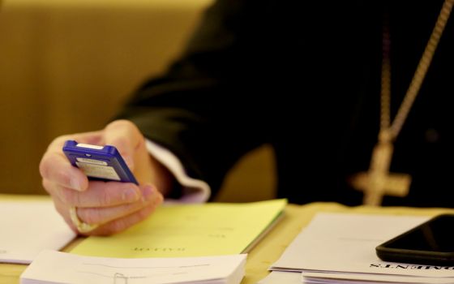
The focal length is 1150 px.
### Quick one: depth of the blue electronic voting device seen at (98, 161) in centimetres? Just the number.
98.0

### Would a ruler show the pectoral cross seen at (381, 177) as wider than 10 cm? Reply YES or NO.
NO

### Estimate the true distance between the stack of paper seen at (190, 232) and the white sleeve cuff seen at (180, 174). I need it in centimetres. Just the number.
18.1

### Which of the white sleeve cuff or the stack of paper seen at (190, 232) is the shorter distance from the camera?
stack of paper

